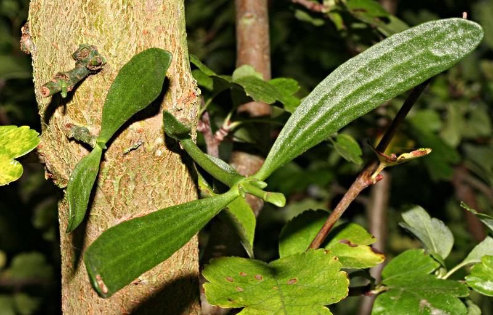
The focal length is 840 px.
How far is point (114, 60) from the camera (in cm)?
18.4
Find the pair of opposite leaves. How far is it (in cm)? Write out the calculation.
Pixel: (294, 139)
Edge pixels: (87, 271), (469, 21)
Span in pixels = sqrt((469 - 87)^2 + (271 - 21)^2) = 457 px
Physical span ≈ 10.0 cm
Distance = focal length * physical span / span in pixels = 840 * 10.0 / 457 = 18.4 cm
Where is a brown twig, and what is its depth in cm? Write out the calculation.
Pixel: (368, 167)
Edge pixels: (314, 248), (429, 79)
Span in pixels = sqrt((429 - 314)^2 + (248 - 79)^2) = 204 px
Physical span ≈ 5.0 cm
Distance = focal length * physical span / span in pixels = 840 * 5.0 / 204 = 20.6 cm
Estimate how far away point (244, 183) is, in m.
0.17
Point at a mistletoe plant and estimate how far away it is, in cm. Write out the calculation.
Pixel: (295, 139)
Edge pixels: (85, 265), (480, 40)
Span in pixels = sqrt((480 - 85)^2 + (265 - 40)^2) = 455 px
Physical span ≈ 10.0 cm
Distance = focal length * physical span / span in pixels = 840 * 10.0 / 455 = 18.5 cm
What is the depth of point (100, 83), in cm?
18.4
